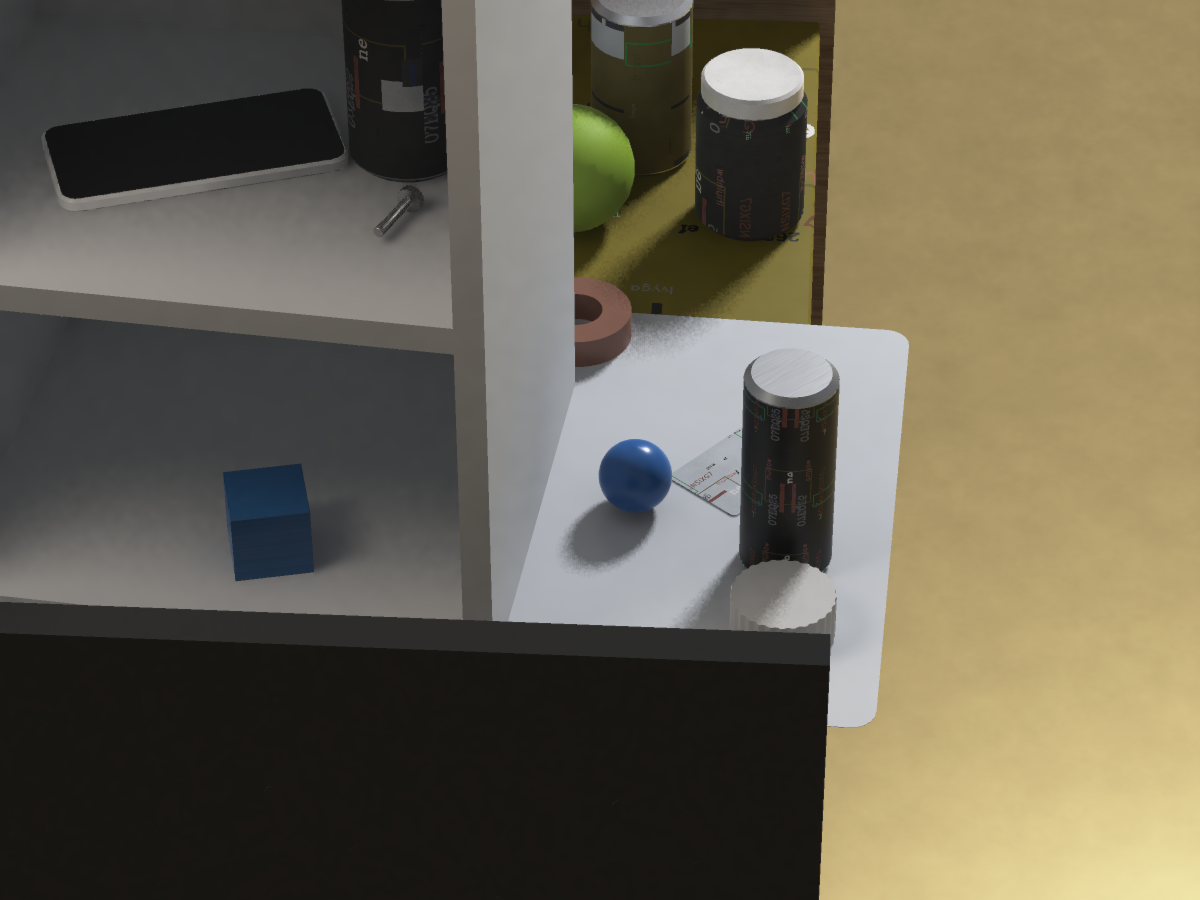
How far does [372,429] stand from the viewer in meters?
2.205

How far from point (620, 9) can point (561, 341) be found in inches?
11.25

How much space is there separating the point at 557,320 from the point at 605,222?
0.247 metres

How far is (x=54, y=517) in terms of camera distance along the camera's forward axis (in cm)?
214.2

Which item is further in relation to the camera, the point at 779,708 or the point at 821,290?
the point at 821,290

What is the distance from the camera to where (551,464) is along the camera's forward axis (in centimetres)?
220.2

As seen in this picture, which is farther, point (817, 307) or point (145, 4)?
point (817, 307)

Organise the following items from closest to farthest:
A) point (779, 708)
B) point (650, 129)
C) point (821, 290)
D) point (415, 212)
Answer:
point (779, 708) → point (415, 212) → point (650, 129) → point (821, 290)

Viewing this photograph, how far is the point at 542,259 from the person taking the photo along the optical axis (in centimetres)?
208.7

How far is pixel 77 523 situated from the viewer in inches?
84.16

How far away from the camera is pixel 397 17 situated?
1.954 m

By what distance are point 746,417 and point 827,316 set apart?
1749 mm

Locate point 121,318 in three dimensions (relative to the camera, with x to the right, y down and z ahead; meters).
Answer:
(-0.250, -0.069, 1.951)

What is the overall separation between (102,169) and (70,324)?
284mm

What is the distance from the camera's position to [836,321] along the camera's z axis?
12.441 ft

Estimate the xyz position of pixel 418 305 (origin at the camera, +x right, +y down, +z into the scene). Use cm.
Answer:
(-9.4, -7.5, 193.5)

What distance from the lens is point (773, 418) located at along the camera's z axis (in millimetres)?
2042

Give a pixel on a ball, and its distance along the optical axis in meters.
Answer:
(635,475), 2.141 meters

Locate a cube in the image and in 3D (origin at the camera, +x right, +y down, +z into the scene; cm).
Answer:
(268, 522), at (-18.4, 4.0, 207.4)
